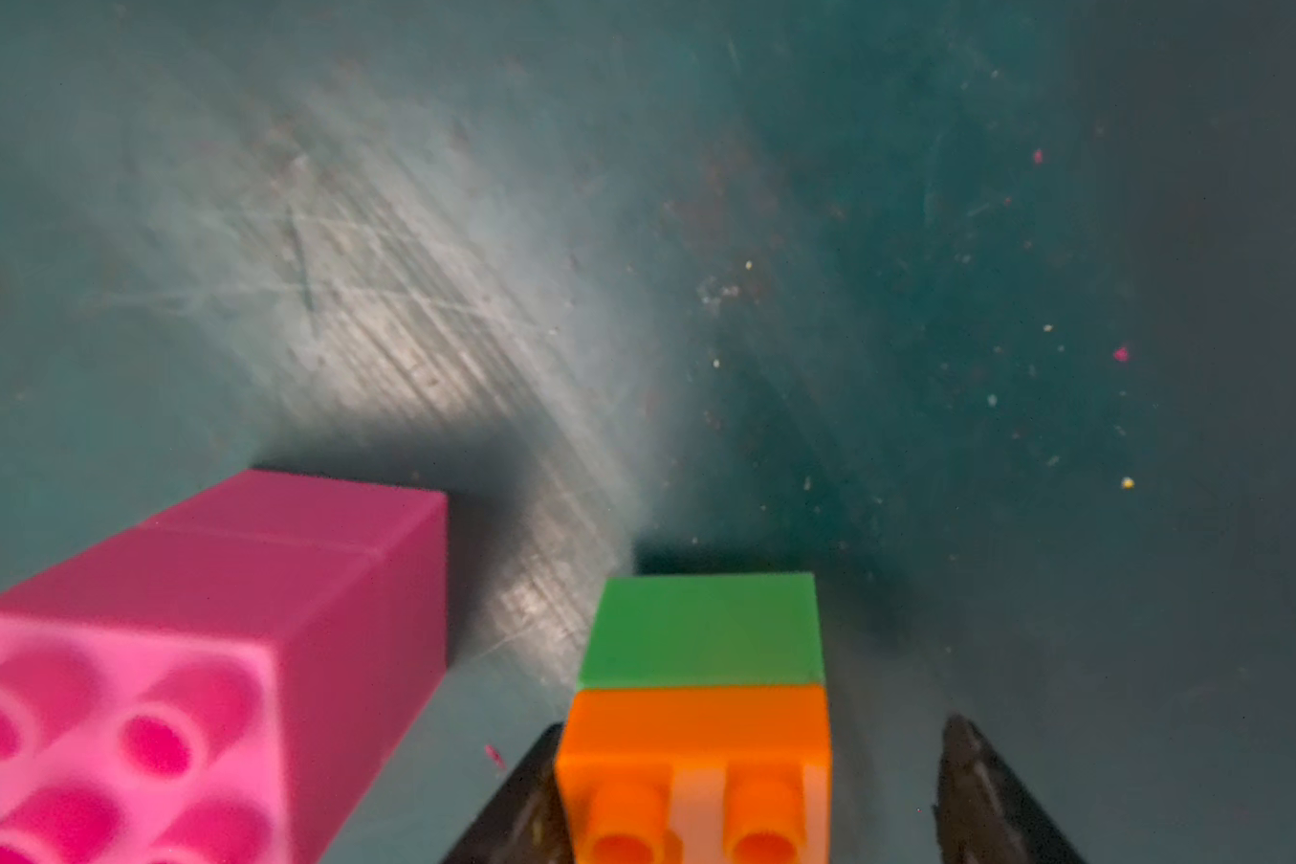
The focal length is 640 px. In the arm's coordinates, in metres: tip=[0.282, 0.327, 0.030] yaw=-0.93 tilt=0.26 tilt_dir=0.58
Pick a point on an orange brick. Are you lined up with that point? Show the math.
Orange brick: at (696, 828)
Where the gripper would land: (736, 769)
Gap right in the image ≈ -0.005 m
Gap up in the image ≈ 0.008 m (measured in the arm's xy plane; from this camera angle, the point appears below the landing spot)
Image right, in the arm's axes = (cos(yaw), sin(yaw)) = (cos(-0.93), sin(-0.93)) = (0.598, -0.802)
Image up, in the arm's axes = (-sin(yaw), cos(yaw)) = (0.802, 0.598)
Move = gap right × image right + gap up × image up = -0.005 × (0.598, -0.802) + 0.008 × (0.802, 0.598) = (0.003, 0.009) m
New position = tip + move = (0.282, 0.327) + (0.003, 0.009) = (0.285, 0.336) m
Distance to move = √(0.003² + 0.009²) = 0.009 m
Lined up (within 0.02 m)? 0.009 < 0.02, so yes
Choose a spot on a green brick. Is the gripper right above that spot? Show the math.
Green brick: at (706, 630)
Where the gripper would land: (736, 769)
Gap right in the image ≈ -0.005 m
Gap up in the image ≈ 0.022 m
Image right, in the arm's axes = (cos(yaw), sin(yaw)) = (cos(-0.93), sin(-0.93)) = (0.598, -0.802)
Image up, in the arm's axes = (-sin(yaw), cos(yaw)) = (0.802, 0.598)
Move = gap right × image right + gap up × image up = -0.005 × (0.598, -0.802) + 0.022 × (0.802, 0.598) = (0.015, 0.017) m
New position = tip + move = (0.282, 0.327) + (0.015, 0.017) = (0.297, 0.344) m
Distance to move = √(0.015² + 0.017²) = 0.023 m
Lined up (within 0.02 m)? 0.023 ≥ 0.02, so no
